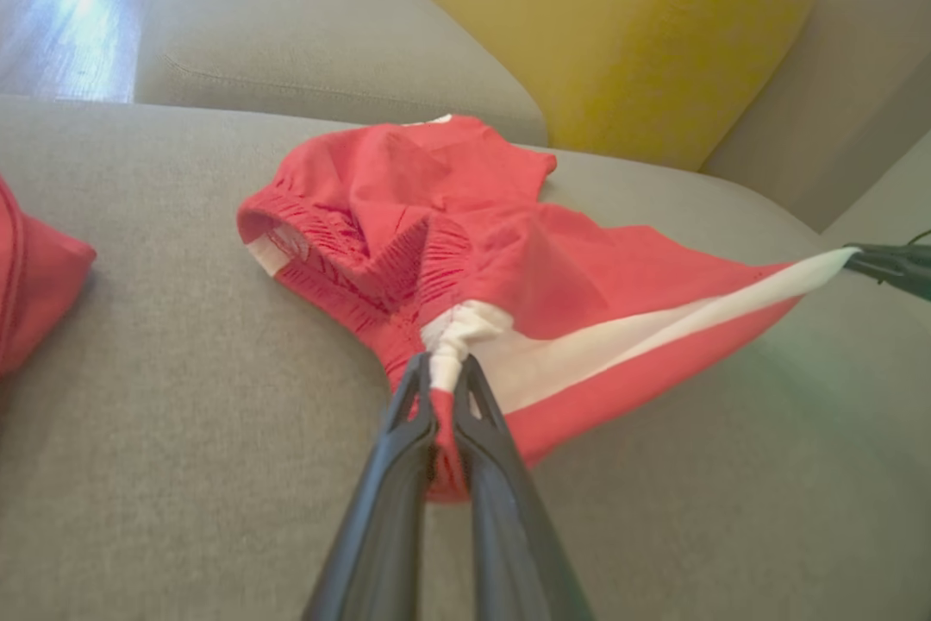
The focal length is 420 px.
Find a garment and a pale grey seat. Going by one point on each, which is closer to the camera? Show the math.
Garment: pixel (396, 225), depth ~ 17.5 cm
Pale grey seat: pixel (359, 61), depth ~ 52.2 cm
Compare the depths: 17.5 < 52.2
Closer: garment
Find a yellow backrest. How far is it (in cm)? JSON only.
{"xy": [642, 72], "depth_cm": 58.9}
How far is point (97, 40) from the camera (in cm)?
110.1
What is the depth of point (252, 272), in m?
0.208
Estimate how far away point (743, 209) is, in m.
0.498
